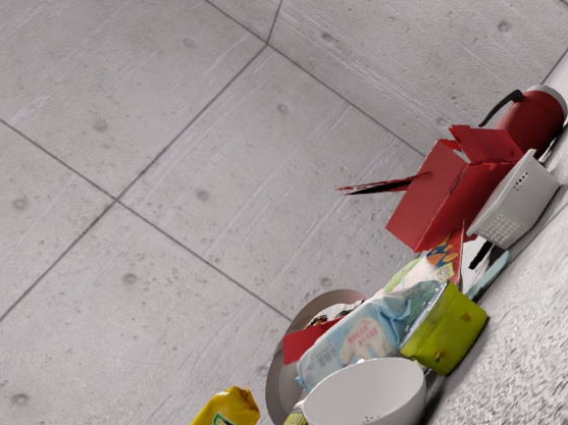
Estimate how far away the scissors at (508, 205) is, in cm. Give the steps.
Opposite edges: (543, 164), (489, 242)
Real span across the view ≈ 13.2 cm
Span in pixels = √((543 - 489)² + (242 - 164)²) = 95 px
Focal length ≈ 940 px
Distance = focal length · real span / span in pixels = 940 · 13.2 / 95 = 130.6 cm
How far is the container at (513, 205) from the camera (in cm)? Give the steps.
Opposite edges: (533, 151), (475, 235)
Real span across the view ≈ 11.4 cm
Span in pixels = √((533 - 475)² + (235 - 151)²) = 102 px
Distance = focal length · real span / span in pixels = 940 · 11.4 / 102 = 105.1 cm
